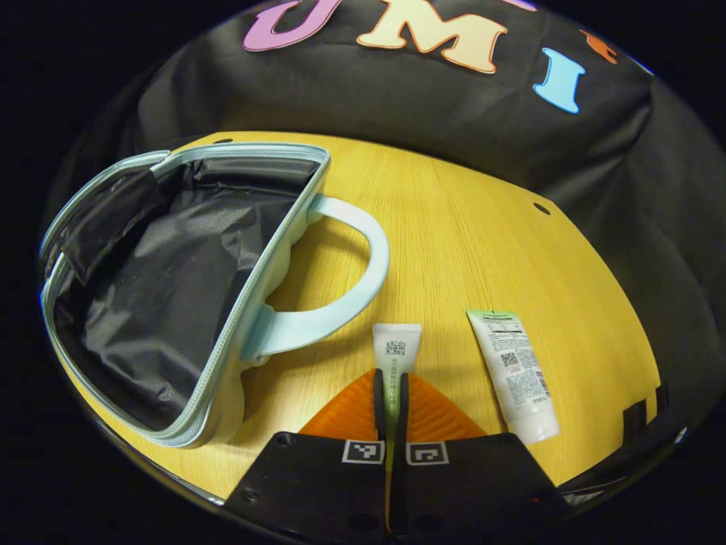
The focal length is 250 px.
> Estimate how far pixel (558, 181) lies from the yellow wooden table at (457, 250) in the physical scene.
Approximately 0.590 metres.
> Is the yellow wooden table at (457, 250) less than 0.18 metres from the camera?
No.
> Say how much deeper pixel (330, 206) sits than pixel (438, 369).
It's 0.038 metres farther away.
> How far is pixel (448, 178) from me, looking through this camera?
0.440 metres.
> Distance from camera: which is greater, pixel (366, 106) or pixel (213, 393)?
Pixel (366, 106).
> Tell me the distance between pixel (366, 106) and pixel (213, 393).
roughly 0.628 metres
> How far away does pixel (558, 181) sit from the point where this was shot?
About 0.496 metres.
